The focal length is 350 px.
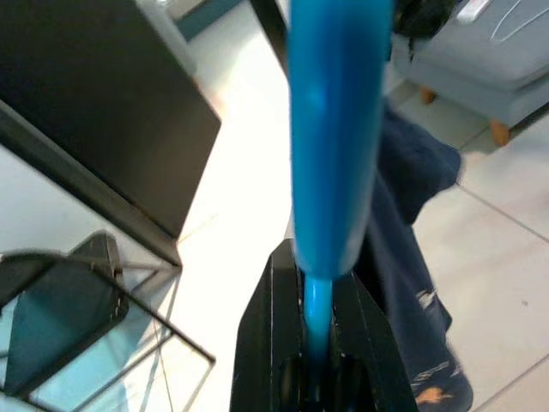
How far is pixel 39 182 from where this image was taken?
0.91 m

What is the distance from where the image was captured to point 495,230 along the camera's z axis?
0.85 metres

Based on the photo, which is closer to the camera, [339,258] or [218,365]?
[339,258]

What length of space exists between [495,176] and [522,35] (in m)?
0.34

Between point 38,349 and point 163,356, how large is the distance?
1.152 feet

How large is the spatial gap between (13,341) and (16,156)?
45.9cm

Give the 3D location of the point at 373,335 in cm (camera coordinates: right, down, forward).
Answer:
(2.1, 2.7, 7.0)

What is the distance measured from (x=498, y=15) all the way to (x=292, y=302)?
101.8 centimetres

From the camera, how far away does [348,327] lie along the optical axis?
70mm

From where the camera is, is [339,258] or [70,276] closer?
[339,258]

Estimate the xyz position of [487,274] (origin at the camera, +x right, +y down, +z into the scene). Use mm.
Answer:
(510, 169, 810)

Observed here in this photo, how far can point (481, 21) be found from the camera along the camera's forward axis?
822 mm

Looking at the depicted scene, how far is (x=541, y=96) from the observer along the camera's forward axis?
2.640ft

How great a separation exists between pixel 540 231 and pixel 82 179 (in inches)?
47.40

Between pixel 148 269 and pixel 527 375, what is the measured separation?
99.4cm

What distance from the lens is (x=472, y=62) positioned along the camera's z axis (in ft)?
2.72

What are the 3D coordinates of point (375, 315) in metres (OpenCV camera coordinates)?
(0.023, 0.025, 0.075)

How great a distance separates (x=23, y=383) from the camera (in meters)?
0.80

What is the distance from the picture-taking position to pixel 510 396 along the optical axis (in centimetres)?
67.3

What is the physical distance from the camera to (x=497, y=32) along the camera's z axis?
0.79 m

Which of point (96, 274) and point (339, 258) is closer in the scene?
point (339, 258)
